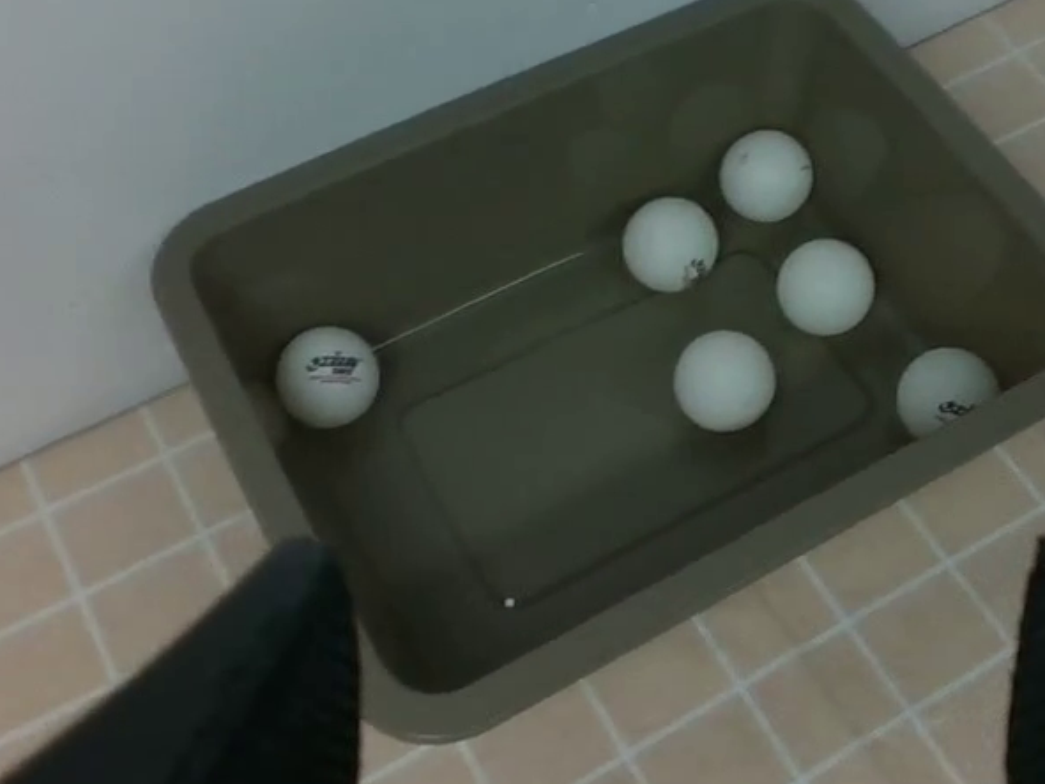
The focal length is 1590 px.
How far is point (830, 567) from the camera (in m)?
0.61
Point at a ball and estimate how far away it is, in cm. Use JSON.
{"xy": [724, 374], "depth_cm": 62.0}
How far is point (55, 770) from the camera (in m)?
0.08
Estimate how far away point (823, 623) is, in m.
0.60
